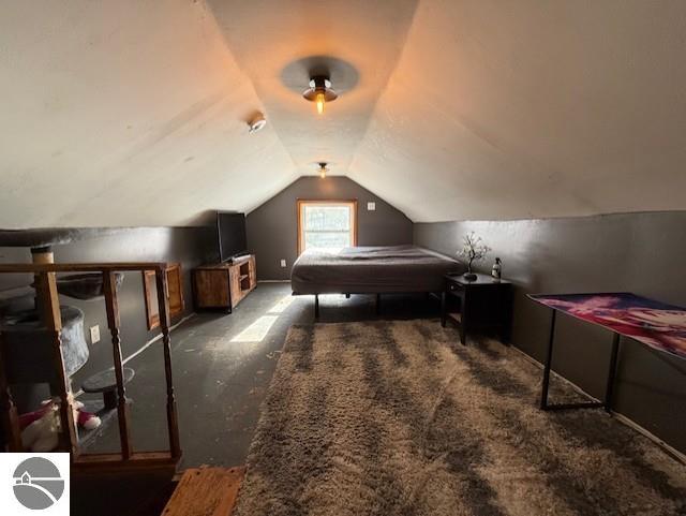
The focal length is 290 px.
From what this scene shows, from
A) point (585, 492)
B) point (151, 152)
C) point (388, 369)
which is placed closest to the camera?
point (585, 492)

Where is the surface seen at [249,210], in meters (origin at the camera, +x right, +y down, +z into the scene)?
(-1.70, -0.85, 5.32)

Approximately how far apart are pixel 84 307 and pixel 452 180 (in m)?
3.13

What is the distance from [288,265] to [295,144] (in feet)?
8.94

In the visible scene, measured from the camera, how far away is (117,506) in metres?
1.32

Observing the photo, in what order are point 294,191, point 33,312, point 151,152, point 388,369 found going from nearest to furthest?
point 33,312 < point 151,152 < point 388,369 < point 294,191

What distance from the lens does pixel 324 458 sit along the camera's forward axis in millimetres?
1426

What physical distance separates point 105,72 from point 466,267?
3.36m

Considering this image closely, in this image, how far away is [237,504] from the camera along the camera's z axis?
120 cm

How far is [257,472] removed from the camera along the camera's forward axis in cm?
136

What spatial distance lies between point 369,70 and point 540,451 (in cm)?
225

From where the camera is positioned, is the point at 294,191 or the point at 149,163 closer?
the point at 149,163

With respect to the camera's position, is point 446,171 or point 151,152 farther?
point 446,171

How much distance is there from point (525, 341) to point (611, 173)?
1570 millimetres

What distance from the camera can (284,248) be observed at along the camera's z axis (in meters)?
5.54

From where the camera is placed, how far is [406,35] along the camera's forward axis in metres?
1.42

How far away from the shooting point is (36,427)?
1490mm

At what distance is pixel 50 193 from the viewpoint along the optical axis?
1.53 meters

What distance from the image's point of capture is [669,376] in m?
1.46

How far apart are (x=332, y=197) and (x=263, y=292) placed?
2.14m

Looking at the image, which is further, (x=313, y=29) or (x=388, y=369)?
(x=388, y=369)

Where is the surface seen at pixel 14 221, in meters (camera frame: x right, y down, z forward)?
(-1.71, -0.19, 1.53)

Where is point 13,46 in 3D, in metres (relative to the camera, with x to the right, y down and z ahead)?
(-0.96, -0.62, 0.86)
